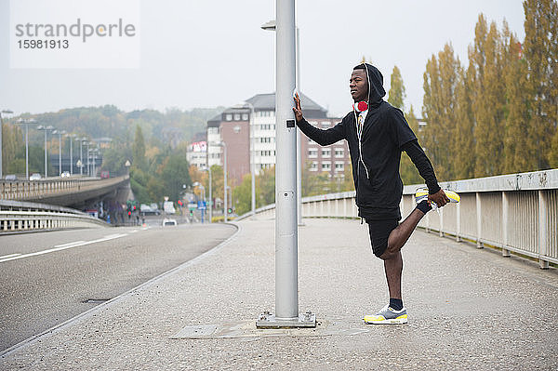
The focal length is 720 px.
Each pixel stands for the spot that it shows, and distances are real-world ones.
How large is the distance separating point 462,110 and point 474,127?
131 centimetres

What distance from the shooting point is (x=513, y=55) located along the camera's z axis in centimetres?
3005

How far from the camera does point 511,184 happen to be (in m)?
9.71

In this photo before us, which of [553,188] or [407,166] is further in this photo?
[407,166]

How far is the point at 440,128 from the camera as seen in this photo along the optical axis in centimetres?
3841

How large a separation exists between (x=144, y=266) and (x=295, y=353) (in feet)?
24.0

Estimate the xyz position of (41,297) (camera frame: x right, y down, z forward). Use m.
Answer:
(-2.65, 1.24, 8.04)

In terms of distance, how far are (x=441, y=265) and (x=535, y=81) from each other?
60.2ft

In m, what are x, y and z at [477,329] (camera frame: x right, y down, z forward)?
(1.41, 1.03, 5.13)

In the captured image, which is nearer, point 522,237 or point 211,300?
point 211,300

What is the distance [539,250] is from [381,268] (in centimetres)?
200

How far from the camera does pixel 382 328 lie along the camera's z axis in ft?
17.3

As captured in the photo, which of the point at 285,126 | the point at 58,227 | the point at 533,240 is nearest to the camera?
the point at 285,126

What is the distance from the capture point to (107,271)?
34.9 ft

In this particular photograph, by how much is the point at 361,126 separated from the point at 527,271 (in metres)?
4.27

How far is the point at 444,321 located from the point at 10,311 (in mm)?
4163

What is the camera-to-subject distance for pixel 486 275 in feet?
27.6

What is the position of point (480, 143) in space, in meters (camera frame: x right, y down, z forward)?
(8.70, -1.81, 31.16)

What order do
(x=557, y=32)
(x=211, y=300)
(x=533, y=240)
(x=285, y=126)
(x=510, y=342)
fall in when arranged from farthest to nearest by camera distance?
1. (x=557, y=32)
2. (x=533, y=240)
3. (x=211, y=300)
4. (x=285, y=126)
5. (x=510, y=342)

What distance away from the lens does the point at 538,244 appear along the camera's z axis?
28.9 feet

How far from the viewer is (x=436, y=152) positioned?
38.9m

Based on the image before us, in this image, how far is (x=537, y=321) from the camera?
212 inches

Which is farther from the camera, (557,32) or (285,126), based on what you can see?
(557,32)
